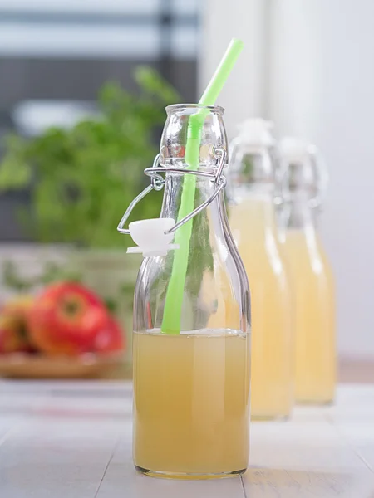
In this photo, of the red apple at (66, 319) and the green plastic straw, the more distant one is the red apple.
Width-wise, the red apple at (66, 319) comes in at 3 inches.
Going by longest dimension, the larger of the metal clamp at (160, 183) and the bottle with juice at (189, 314) is the bottle with juice.
